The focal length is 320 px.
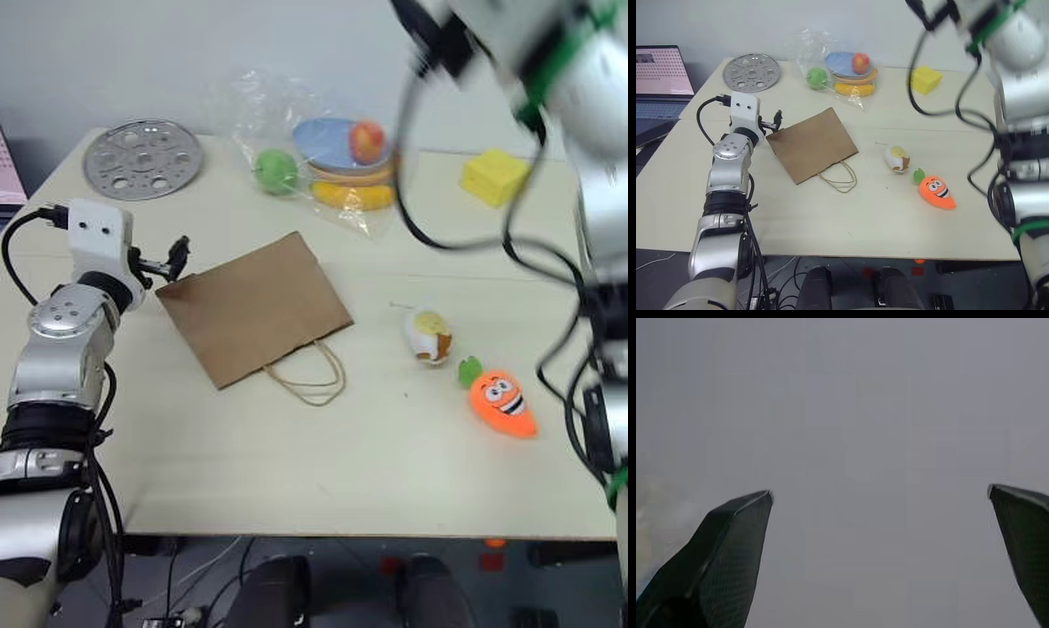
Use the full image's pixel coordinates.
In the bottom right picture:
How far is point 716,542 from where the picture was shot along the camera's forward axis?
0.223ft

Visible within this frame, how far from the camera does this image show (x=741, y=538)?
0.081 m

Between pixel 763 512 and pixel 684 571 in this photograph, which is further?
pixel 763 512

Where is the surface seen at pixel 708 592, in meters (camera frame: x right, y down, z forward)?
(-0.027, 0.024, 0.065)

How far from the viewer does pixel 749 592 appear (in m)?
0.089

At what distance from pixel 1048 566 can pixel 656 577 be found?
88 mm

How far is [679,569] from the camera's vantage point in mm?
64

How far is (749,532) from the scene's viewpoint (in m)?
0.087

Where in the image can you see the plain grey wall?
(880, 392)

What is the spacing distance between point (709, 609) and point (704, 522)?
0.021 metres

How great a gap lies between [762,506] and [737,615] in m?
0.033

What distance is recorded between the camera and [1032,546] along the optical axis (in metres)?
0.079

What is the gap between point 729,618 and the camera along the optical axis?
0.074m

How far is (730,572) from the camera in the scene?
0.074 metres

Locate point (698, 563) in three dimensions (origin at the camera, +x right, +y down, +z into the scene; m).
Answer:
(-0.029, 0.018, 0.064)

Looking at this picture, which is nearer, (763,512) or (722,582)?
(722,582)

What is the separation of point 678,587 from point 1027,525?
3.21 inches
